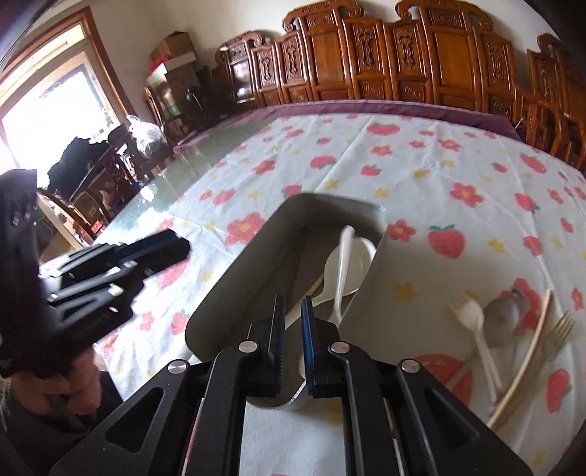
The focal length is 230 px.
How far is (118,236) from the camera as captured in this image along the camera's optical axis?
0.500 meters

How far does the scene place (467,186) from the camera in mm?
267

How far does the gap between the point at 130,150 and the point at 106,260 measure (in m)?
1.346

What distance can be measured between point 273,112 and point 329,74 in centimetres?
41.5

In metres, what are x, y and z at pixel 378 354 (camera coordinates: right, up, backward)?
(0.075, -0.101, -0.169)

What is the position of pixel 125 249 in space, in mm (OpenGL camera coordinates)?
(-126, -7, -137)

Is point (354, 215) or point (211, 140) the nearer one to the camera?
point (354, 215)

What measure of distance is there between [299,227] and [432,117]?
33.54 inches

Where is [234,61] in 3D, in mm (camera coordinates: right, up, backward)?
(-442, 1363, -1307)

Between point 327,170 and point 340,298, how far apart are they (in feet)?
0.829

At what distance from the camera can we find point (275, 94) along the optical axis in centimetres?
132.2

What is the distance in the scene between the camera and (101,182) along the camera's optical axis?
1.046 metres

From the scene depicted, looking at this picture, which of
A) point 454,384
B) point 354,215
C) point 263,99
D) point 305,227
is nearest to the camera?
point 454,384

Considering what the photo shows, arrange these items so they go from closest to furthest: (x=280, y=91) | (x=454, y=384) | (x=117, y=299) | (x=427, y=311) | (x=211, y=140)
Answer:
1. (x=117, y=299)
2. (x=454, y=384)
3. (x=427, y=311)
4. (x=211, y=140)
5. (x=280, y=91)

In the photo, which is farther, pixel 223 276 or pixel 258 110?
pixel 258 110

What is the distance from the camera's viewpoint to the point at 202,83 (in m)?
1.546

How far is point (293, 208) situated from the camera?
26.8cm

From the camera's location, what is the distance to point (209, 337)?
7.89 inches

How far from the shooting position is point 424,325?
0.565 ft

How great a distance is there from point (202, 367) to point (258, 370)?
0.022 meters

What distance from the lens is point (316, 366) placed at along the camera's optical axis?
7.2cm

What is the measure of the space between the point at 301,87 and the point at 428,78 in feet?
2.515

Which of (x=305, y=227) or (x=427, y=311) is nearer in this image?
(x=427, y=311)
